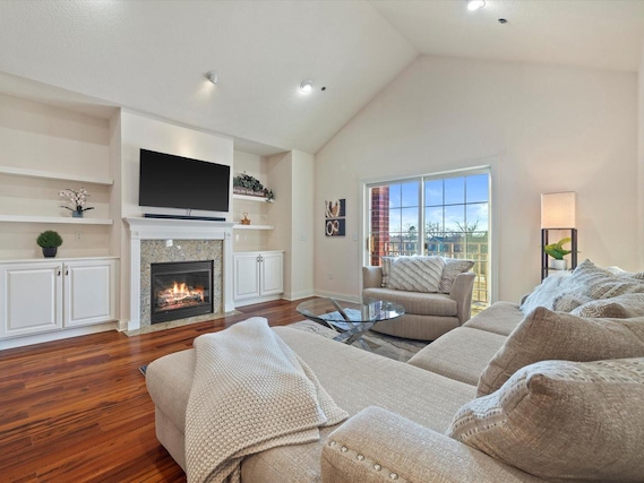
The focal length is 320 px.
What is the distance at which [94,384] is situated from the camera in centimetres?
227

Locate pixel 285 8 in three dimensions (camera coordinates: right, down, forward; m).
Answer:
(-0.37, -2.36, 3.21)

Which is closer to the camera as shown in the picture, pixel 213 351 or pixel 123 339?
pixel 213 351

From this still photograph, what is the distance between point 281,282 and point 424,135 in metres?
3.15

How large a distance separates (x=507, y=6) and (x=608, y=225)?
2.29 m

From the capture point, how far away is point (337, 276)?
210 inches

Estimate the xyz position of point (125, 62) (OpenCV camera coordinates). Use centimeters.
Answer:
(-195, -177, 310)

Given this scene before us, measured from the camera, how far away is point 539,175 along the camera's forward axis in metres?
3.59

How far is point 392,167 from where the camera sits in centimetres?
475

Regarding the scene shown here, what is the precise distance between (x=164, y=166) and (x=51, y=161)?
1.18 m

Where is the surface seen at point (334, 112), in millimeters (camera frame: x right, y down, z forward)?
(188, -1991, 4904)

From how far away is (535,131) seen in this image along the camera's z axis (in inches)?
141

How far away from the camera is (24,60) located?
2754mm

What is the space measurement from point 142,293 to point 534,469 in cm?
390

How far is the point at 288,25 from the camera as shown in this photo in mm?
3383

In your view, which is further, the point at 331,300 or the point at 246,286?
the point at 246,286

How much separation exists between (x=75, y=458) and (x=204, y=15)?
3.54m

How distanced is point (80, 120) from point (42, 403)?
315 centimetres

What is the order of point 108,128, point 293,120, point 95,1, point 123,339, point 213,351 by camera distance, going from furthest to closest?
point 293,120 > point 108,128 > point 123,339 > point 95,1 > point 213,351

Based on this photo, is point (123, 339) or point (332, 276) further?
point (332, 276)

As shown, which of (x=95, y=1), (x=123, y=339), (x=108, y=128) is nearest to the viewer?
(x=95, y=1)

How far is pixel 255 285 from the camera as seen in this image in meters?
4.91

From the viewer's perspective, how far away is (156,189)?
3700mm
